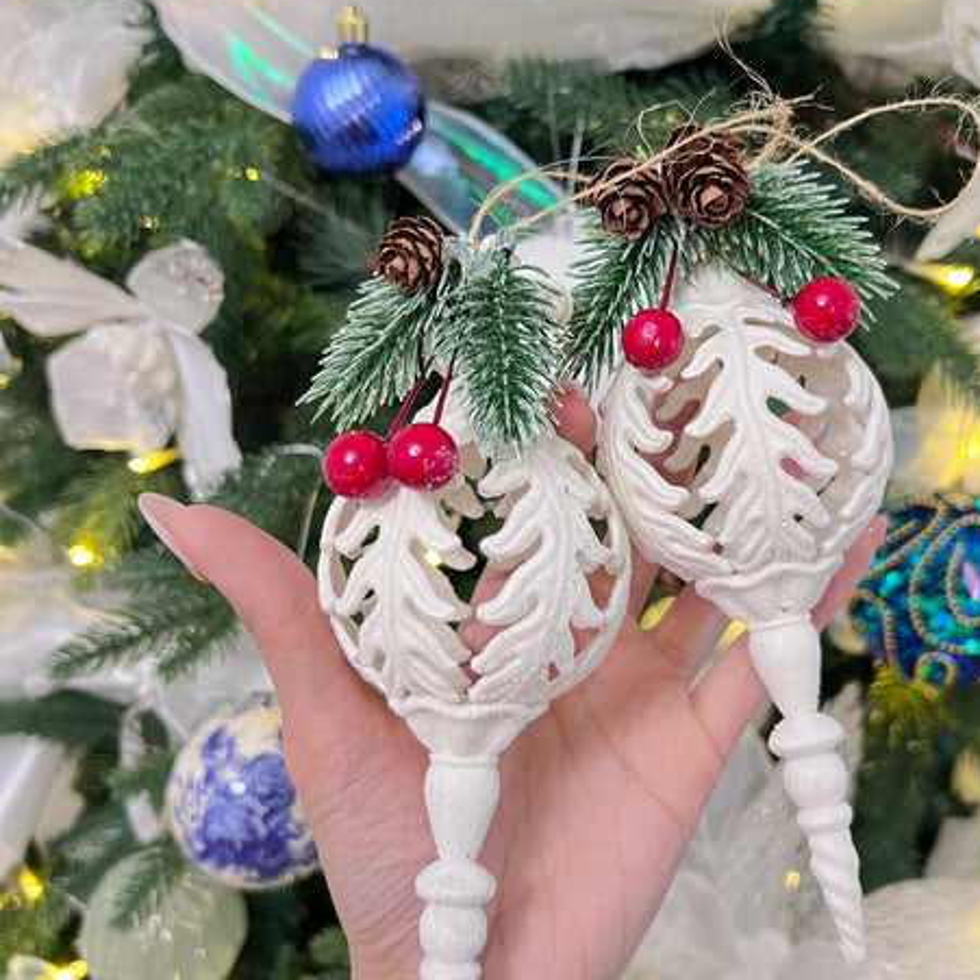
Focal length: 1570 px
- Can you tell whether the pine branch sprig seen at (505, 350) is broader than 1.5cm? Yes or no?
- yes
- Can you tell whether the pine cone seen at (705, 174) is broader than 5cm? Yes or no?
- no
